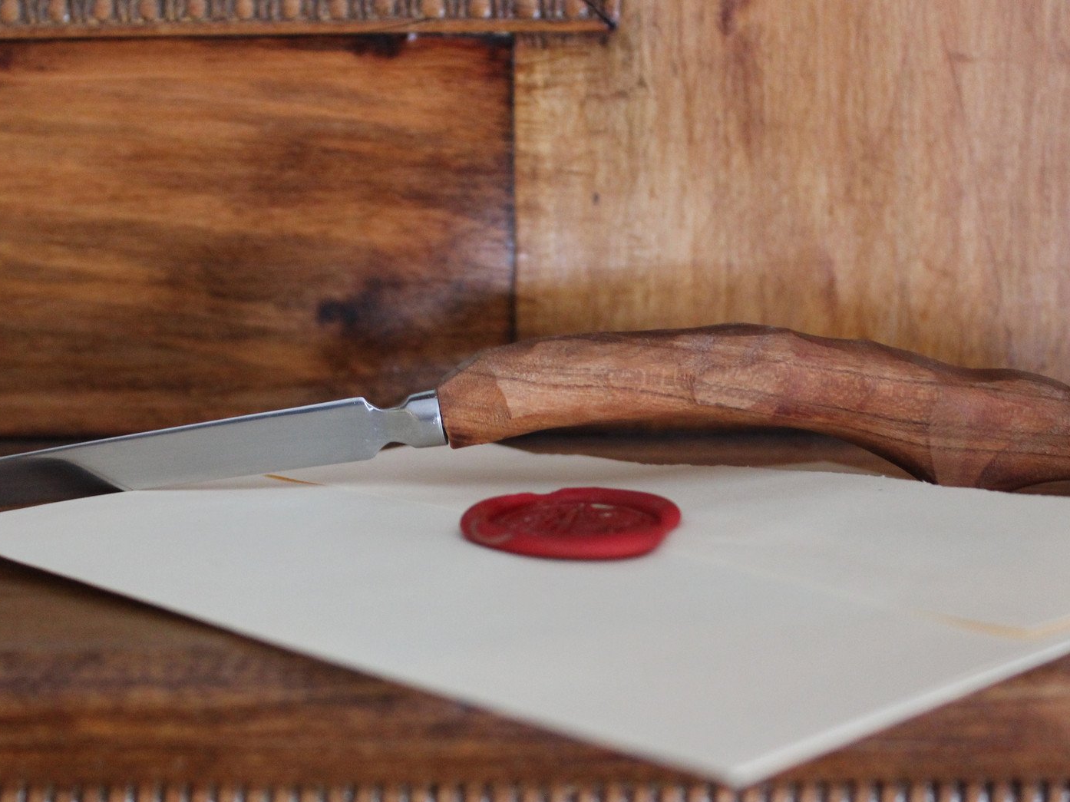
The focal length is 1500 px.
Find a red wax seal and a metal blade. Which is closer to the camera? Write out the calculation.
Red wax seal: at (572, 523), depth ~ 21.2 cm
Metal blade: at (140, 459), depth ~ 24.7 cm
Comparison: 21.2 < 24.7
Answer: red wax seal
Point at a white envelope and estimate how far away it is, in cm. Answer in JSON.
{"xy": [648, 627], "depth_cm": 17.8}
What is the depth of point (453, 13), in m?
0.306
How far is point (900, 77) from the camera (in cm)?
31.2
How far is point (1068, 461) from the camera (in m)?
0.251
